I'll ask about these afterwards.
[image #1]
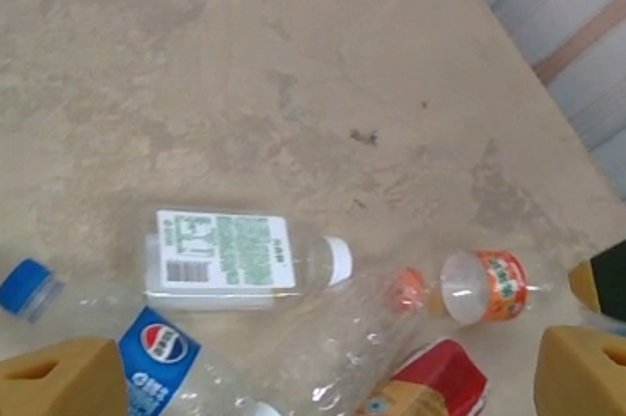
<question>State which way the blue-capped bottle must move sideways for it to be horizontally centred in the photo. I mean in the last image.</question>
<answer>right</answer>
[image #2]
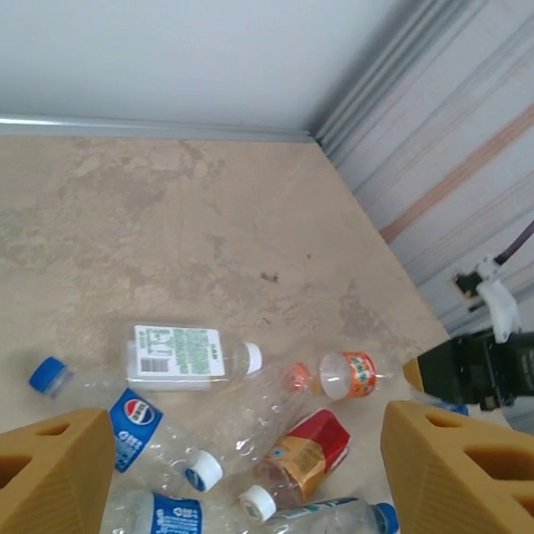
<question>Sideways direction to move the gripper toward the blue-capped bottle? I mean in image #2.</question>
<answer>left</answer>
